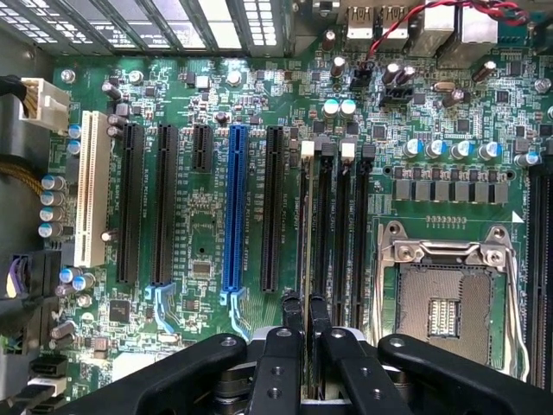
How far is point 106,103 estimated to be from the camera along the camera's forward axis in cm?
19.8

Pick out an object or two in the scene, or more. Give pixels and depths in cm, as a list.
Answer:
- bare silver processor socket (445,294): 18.3 cm
- green motherboard (200,285): 19.4 cm

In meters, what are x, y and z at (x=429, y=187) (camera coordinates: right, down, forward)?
(0.083, -0.013, 0.183)

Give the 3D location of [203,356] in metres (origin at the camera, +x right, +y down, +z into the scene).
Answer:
(-0.020, 0.040, 0.094)

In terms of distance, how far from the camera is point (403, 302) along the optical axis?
18.4 cm

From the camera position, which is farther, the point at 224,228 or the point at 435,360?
the point at 224,228

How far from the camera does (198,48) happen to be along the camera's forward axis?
0.192m

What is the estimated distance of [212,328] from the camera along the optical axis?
193 millimetres

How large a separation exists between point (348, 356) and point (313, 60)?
16.1 cm

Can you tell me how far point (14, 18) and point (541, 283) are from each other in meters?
0.301

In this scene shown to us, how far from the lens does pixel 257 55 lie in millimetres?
195

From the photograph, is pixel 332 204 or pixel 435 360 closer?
pixel 435 360

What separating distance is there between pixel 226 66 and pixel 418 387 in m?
0.181

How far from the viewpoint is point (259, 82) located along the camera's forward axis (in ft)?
0.640

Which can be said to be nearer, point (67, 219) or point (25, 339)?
point (25, 339)

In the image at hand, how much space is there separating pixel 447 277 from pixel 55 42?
25.2 centimetres

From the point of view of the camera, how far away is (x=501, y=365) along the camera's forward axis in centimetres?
18.1

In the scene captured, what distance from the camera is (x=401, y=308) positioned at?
0.184 m
